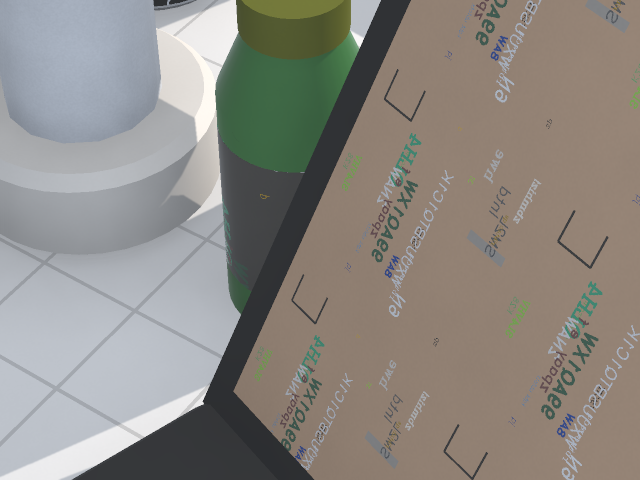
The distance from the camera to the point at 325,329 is 15.4 inches.
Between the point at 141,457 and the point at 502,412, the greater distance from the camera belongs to the point at 141,457.
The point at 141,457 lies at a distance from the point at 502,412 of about 4.4 inches.
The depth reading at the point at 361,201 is 15.0 inches.
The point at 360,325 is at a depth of 15.1 inches.
